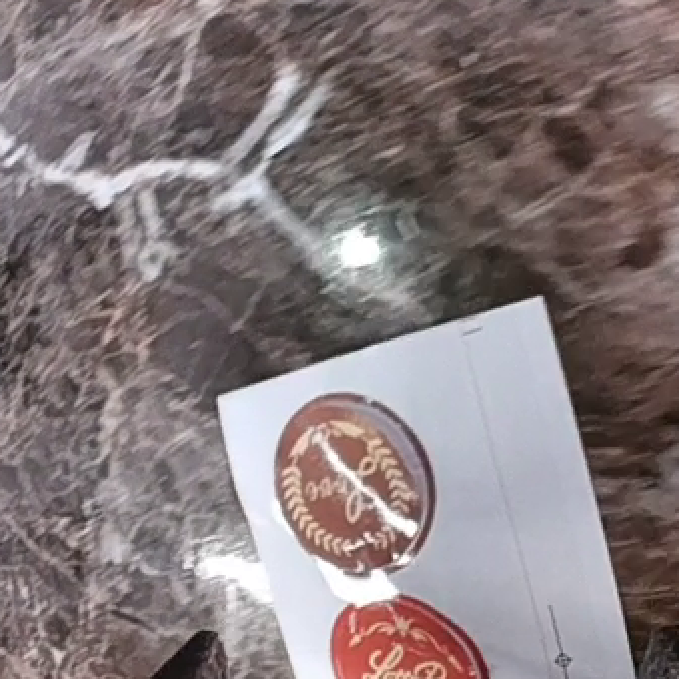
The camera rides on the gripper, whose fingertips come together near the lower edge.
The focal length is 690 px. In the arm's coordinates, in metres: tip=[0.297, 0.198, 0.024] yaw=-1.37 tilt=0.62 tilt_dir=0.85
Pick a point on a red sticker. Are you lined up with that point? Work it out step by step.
Red sticker: pixel (407, 667)
Going straight down, the gripper lands at: (468, 633)
Error right in the image ≈ -0.012 m
Error up in the image ≈ -0.009 m
Image right, in the arm's axes = (cos(yaw), sin(yaw)) = (cos(-1.37), sin(-1.37)) = (0.199, -0.980)
Image up, in the arm's axes = (-sin(yaw), cos(yaw)) = (0.980, 0.199)
Move = error right × image right + error up × image up = -0.012 × (0.199, -0.980) + (-0.009) × (0.980, 0.199) = (-0.011, 0.010) m
Target = tip + move = (0.297, 0.198) + (-0.011, 0.010) = (0.286, 0.208) m
Length of the move = √((-0.011)² + 0.010²) = 0.015 m
Lined up (within 0.02 m)? 0.015 < 0.02, so yes
